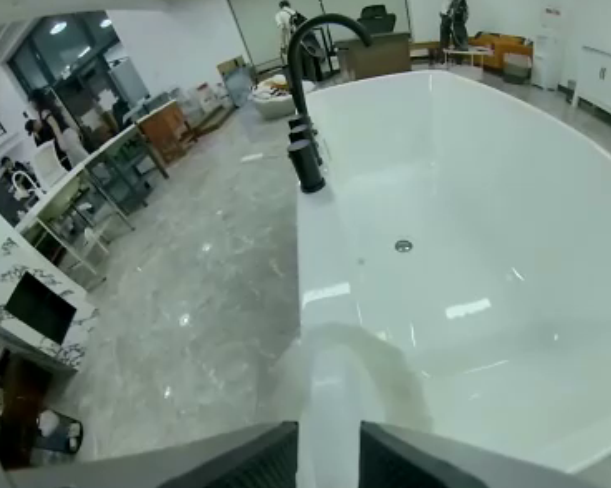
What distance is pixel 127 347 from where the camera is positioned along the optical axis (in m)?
1.159

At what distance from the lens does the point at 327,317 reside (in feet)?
0.764

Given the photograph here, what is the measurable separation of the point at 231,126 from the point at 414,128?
338.3 centimetres

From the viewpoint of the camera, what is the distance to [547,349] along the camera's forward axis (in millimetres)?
440

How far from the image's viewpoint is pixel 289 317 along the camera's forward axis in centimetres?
95.8

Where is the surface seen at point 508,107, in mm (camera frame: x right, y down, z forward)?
(634, -484, 652)

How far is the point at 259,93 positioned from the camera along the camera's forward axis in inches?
127.19

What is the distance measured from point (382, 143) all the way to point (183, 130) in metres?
3.748

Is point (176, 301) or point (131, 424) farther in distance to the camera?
point (176, 301)

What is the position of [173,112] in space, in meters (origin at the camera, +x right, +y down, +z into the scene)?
(-1.991, -2.068, 3.590)

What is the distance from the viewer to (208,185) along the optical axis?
2.320 meters

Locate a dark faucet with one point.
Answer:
(293, 62)

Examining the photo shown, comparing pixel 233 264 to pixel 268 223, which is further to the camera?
pixel 268 223

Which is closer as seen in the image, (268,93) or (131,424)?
(131,424)

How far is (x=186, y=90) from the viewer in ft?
15.556

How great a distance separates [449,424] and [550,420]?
246 mm

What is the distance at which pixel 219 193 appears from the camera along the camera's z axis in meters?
2.071

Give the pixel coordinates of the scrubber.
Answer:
(332, 422)

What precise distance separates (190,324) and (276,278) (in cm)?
47.9

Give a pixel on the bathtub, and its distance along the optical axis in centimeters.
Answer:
(538,276), 56.6 centimeters
